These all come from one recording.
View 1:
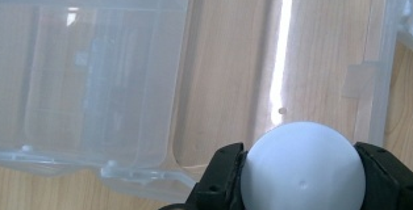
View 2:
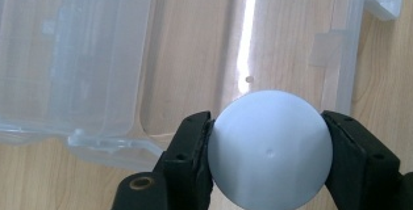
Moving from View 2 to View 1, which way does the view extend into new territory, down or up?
up
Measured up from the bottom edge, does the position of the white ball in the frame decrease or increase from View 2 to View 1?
decrease
